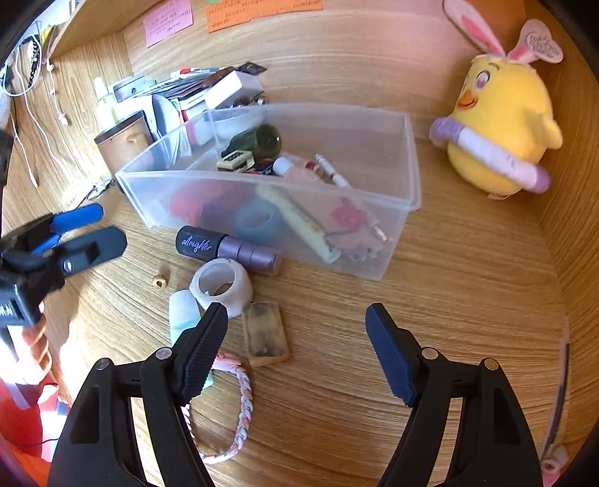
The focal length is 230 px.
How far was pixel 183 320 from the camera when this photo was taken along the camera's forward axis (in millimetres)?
137

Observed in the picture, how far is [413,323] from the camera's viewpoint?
0.13 metres

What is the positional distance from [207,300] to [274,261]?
0.176 ft

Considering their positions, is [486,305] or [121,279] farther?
[121,279]

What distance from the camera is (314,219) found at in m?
0.13

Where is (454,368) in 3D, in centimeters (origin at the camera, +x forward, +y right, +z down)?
(6.1, 5.8, 4.3)

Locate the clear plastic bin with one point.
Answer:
(393,232)

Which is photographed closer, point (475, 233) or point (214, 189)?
point (214, 189)

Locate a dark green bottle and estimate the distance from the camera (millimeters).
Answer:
(262, 140), 231 millimeters

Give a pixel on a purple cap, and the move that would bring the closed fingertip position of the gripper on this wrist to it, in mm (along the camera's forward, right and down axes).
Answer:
(224, 249), offset (35, -53, -36)

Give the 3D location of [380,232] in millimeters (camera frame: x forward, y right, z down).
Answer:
(120, 46, -9)

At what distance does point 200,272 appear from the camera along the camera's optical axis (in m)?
0.15

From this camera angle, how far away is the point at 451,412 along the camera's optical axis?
88mm

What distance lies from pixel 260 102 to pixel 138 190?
0.23 meters

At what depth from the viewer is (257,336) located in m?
0.13

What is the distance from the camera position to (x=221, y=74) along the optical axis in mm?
269

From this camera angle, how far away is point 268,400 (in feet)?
0.37

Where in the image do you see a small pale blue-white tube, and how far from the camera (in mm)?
(183,311), 142 mm

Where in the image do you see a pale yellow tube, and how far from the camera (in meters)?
(299, 221), 0.138 meters

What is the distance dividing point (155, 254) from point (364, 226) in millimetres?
196

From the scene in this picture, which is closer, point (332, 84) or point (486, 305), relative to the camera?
point (486, 305)

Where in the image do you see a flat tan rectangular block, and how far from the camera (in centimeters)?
(265,335), 12.9 centimeters

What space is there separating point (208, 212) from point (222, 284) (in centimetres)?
5.6
